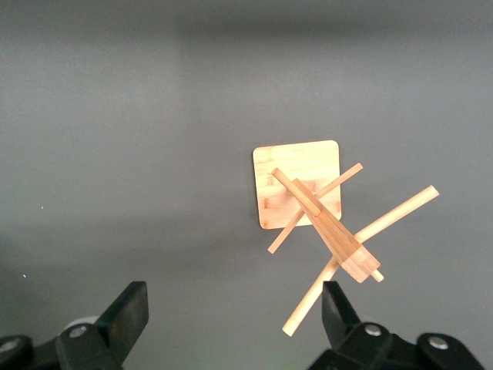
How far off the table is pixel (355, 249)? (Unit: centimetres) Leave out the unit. 34.0
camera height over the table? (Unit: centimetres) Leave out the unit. 57.2
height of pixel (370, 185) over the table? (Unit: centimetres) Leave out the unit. 0.0
